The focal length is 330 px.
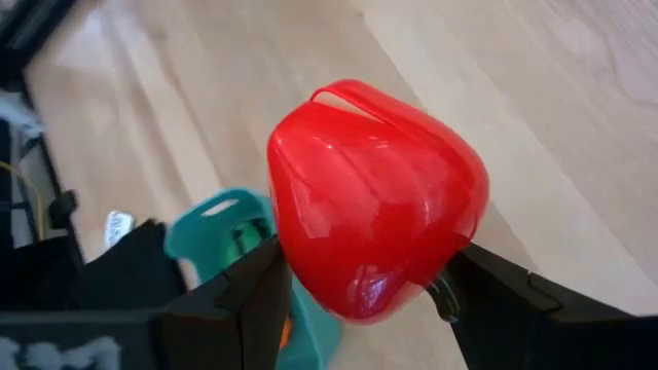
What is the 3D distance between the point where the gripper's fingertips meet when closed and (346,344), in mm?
189

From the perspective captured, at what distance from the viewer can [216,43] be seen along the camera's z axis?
0.332 m

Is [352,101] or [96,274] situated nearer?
[352,101]

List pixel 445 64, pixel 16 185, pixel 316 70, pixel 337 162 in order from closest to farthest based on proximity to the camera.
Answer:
pixel 337 162 < pixel 445 64 < pixel 316 70 < pixel 16 185

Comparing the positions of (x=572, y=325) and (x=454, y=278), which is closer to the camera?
(x=572, y=325)

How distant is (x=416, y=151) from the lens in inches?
2.96

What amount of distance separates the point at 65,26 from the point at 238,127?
33.3 cm

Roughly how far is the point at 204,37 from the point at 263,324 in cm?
34.4

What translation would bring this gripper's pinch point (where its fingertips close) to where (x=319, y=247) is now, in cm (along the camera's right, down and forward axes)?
(-1.3, -0.5, -3.4)

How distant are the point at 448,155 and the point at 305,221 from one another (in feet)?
0.119

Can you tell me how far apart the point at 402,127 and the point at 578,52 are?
0.683 ft

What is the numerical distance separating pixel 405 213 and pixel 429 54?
8.45 inches

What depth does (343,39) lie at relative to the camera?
27.7 cm

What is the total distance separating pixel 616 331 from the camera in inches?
1.71

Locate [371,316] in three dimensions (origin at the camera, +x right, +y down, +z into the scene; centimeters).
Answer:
(1.0, 3.2, 8.1)

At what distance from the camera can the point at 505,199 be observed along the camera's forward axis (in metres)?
0.225

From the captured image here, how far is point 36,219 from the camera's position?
0.438 m

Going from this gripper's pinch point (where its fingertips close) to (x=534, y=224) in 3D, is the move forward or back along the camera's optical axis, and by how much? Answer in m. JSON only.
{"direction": "forward", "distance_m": 0.108}

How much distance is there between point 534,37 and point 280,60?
0.200 meters

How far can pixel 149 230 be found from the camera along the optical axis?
346 millimetres

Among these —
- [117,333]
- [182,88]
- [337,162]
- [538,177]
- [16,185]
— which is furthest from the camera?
[16,185]

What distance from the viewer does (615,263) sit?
199mm

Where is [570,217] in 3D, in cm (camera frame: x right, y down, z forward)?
(15.3, 2.0, 21.0)

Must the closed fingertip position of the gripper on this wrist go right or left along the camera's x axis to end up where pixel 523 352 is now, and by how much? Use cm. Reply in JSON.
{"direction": "right", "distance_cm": 2.5}

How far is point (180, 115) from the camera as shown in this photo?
347 mm

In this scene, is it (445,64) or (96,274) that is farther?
(96,274)

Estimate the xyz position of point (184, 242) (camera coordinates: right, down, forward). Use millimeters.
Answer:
(-121, 47, 275)
